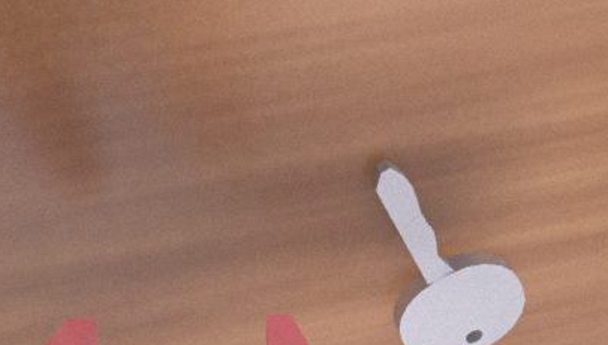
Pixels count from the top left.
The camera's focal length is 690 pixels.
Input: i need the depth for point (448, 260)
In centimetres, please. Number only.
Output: 14.4
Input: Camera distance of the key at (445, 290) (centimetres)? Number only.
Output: 14.4
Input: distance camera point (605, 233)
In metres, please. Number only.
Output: 0.153
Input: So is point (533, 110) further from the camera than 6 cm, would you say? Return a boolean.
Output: True
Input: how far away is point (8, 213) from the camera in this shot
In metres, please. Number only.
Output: 0.111
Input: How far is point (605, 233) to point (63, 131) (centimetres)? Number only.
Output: 11.3
